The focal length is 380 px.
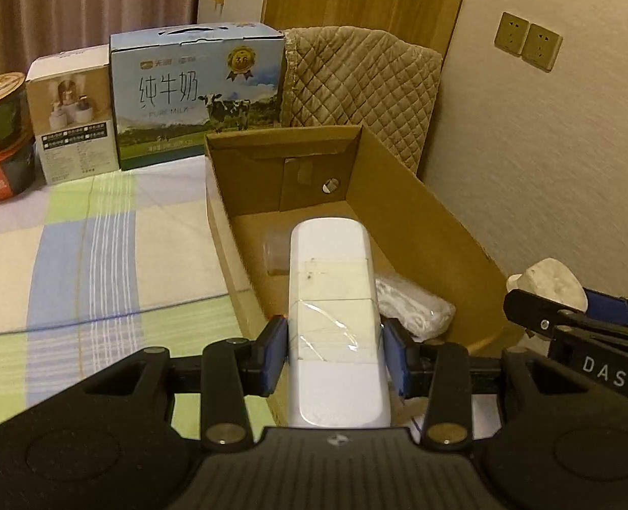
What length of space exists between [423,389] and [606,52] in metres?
0.759

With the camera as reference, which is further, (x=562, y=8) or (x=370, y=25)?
(x=370, y=25)

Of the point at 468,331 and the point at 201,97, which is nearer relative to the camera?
the point at 468,331

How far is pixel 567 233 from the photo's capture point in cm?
66.7

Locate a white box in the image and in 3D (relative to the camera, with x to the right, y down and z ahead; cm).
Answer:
(73,115), at (-35.5, -19.5, 44.1)

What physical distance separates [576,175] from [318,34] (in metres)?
0.591

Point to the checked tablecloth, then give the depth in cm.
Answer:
(68, 257), 40.8 cm

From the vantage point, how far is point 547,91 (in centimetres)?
62.5

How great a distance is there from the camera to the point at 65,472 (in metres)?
0.045

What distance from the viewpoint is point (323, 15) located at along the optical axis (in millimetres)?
650

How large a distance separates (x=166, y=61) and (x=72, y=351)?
398mm

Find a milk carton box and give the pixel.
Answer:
(194,95)

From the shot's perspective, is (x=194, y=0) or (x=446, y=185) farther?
(x=194, y=0)

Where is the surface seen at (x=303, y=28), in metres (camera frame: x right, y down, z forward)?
(-0.027, -0.436, 0.635)

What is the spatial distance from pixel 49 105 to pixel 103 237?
215mm

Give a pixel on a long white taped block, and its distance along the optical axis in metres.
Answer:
(334,298), 0.155 metres

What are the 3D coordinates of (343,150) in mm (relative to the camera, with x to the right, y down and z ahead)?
(39, -139, 488)

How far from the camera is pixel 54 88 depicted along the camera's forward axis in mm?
398

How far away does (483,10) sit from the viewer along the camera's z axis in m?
0.693

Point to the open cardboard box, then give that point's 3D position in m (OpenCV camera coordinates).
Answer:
[427, 196], at (0.121, -0.062, 0.386)

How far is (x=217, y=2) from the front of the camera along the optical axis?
837mm

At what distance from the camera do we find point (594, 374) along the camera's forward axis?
0.358 ft
